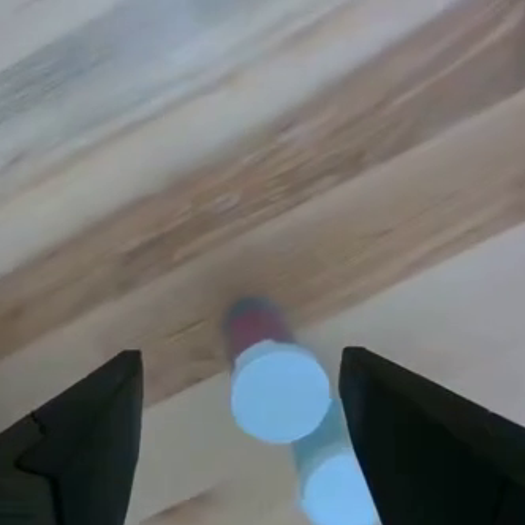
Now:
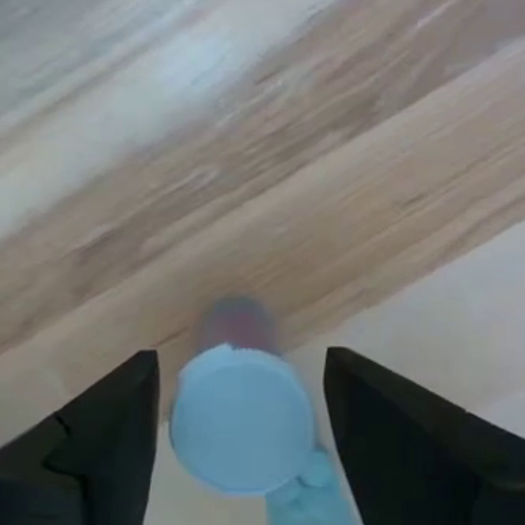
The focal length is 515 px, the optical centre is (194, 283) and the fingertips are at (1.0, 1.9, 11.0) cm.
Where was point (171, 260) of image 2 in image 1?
[199, 264]
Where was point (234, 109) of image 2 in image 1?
[255, 152]
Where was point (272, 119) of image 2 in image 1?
[284, 162]
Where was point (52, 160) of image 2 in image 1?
[109, 179]
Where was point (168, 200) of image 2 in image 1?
[199, 218]
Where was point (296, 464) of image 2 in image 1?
[316, 419]
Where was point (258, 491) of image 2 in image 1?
[286, 439]
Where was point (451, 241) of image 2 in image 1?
[412, 263]
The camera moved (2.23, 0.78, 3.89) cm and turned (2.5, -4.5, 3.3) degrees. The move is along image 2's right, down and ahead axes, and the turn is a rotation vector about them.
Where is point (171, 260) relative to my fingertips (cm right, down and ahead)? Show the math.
In image 1: (199, 264)
Lens distortion: small
Without the rotation = (199, 264) rotated by (-2.5, 4.5, -3.3) degrees = (239, 285)
Shift in x = 239 - 171 = 68 px
Pixels from centre = 239 - 194 = 45 px
Depth = (focal length · move right - pixels from centre · move ahead) / shift = (515 · 2.23 - 45 · 3.89) / 68 = (1148.45 - 175.05) / 68 = 973.4 / 68 = 14.3 cm
Right of the camera = (x - centre x) · depth / focal length = (171 - 194) · 14.3 / 515 = -0.6 cm
Down from the camera = (y - centre y) · depth / focal length = (260 - 283) · 14.3 / 515 = -0.6 cm
Offset = (right, down, depth) - fingertips = (-0.6, -0.6, 14.3) - (1.0, 1.9, 11.0) = (-1.6, -2.5, 3.3) cm
Between the fingers? no
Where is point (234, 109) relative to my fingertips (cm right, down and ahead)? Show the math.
In image 1: (255, 152)
Lens distortion: small
Without the rotation = (255, 152) rotated by (-2.5, 4.5, -3.3) degrees = (289, 170)
Shift in y = 170 - 109 = 61 px
Pixels from centre = 170 - 283 = -113 px
Depth = (focal length · move down - pixels from centre · move ahead) / shift = (515 · 0.78 - (-113) · 3.89) / 61 = (401.7 - (-439.57)) / 61 = 841.27 / 61 = 13.8 cm
Right of the camera = (x - centre x) · depth / focal length = (234 - 194) · 13.8 / 515 = 1.1 cm
Down from the camera = (y - centre y) · depth / focal length = (109 - 283) · 13.8 / 515 = -4.7 cm
Offset = (right, down, depth) - fingertips = (1.1, -4.7, 13.8) - (1.0, 1.9, 11.0) = (0.1, -6.6, 2.8) cm
Between the fingers? no
